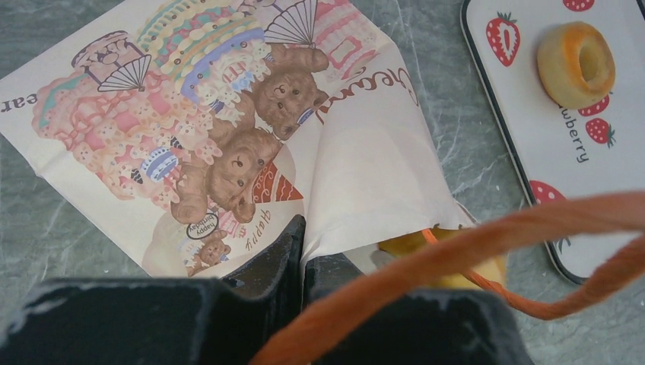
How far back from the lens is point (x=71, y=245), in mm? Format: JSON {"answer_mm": 279}
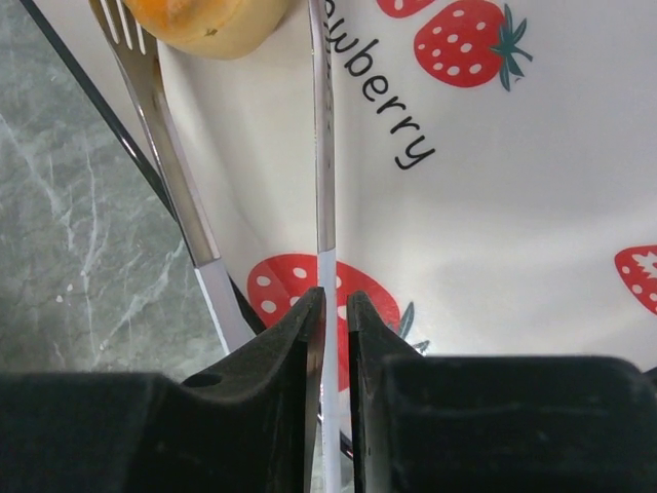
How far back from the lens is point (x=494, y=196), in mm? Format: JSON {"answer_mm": 178}
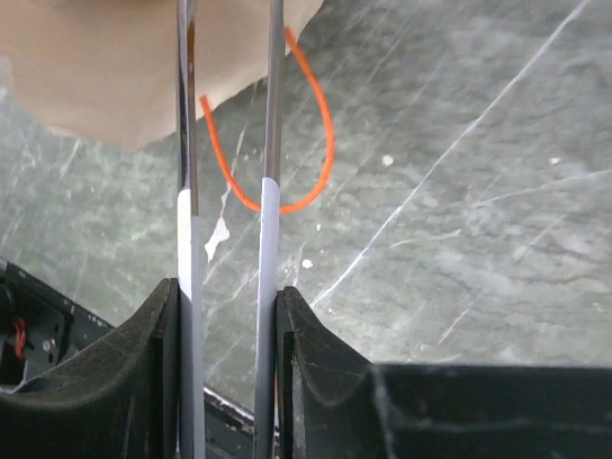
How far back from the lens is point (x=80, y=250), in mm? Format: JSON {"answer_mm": 466}
